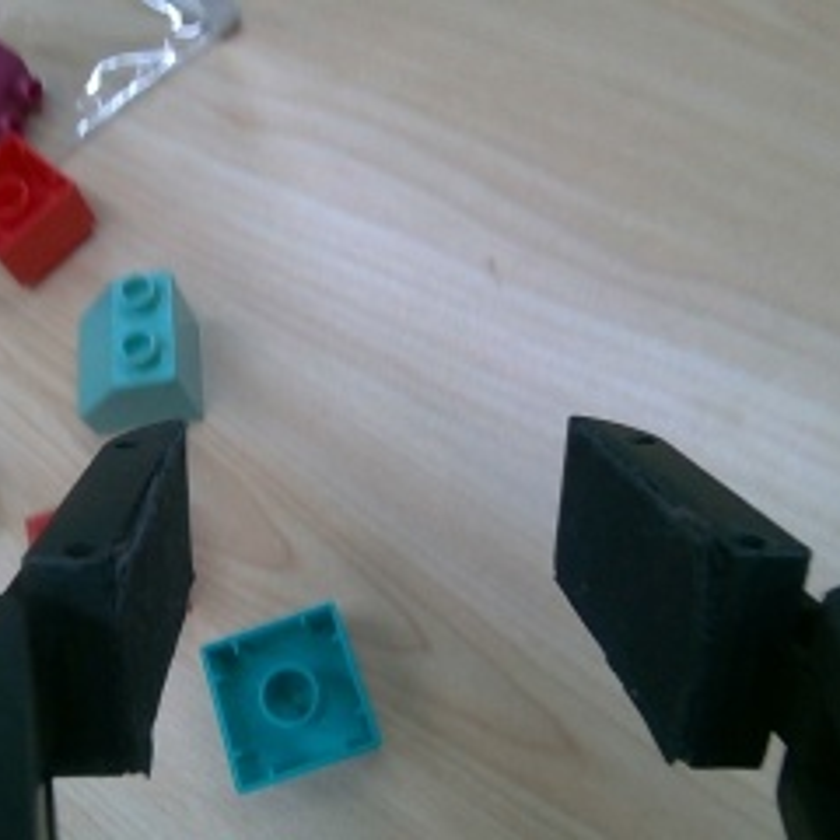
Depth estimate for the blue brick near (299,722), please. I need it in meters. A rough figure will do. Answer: 0.16 m
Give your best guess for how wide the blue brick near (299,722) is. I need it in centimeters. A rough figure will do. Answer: 3 cm
